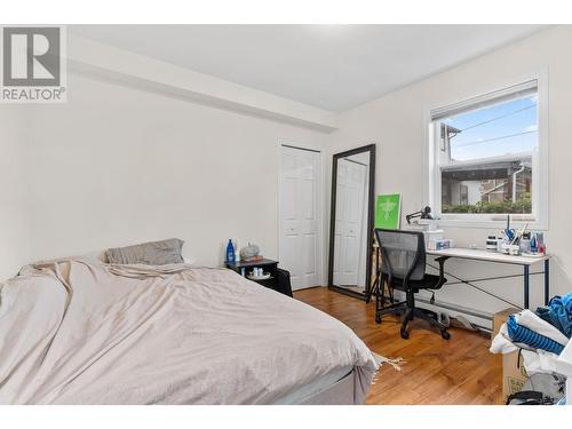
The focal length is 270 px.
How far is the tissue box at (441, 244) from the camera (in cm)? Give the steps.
Edges: (427, 245), (452, 243)
Actual size ≈ 24.9 cm
Size in pixels = sqrt((452 - 427)^2 + (245 - 243)^2) = 25 px
Depth = focal length * actual size / size in pixels = 270 * 24.9 / 25 = 268.9 cm
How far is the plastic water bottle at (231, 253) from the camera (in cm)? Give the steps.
Edges: (230, 238), (230, 264)
Actual size ≈ 30.3 cm
Size in pixels = 264 - 238 = 26 px
Depth = focal length * actual size / size in pixels = 270 * 30.3 / 26 = 314.7 cm
